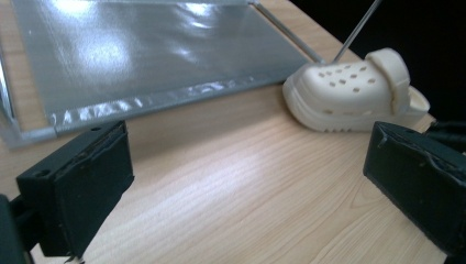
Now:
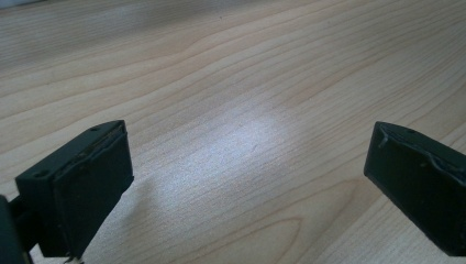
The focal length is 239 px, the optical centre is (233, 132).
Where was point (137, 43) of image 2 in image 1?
hidden
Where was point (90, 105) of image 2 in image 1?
hidden
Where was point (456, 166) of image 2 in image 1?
on the gripper
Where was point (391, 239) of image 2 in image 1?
out of view
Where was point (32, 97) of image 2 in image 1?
hidden
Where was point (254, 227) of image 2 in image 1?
out of view
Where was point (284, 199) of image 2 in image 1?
out of view
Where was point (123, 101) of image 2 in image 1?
[111, 227]
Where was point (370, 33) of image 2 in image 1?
[286, 163]
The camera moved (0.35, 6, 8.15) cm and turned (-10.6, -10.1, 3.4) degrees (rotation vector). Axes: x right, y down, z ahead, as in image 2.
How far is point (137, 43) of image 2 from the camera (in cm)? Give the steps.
Same point in image 1: hidden, so can't triangulate
Depth by eye ≈ 15.4 cm
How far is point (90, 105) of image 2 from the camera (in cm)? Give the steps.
Same point in image 1: hidden, so can't triangulate
Depth by eye ≈ 12.9 cm
